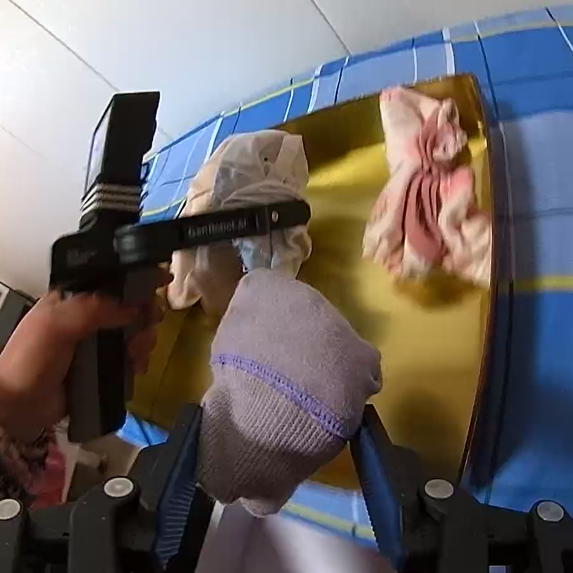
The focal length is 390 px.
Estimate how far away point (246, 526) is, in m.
0.525
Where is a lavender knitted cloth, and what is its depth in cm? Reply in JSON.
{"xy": [295, 375], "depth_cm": 11.0}
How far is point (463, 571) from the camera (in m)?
0.050
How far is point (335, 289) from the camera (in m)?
0.283
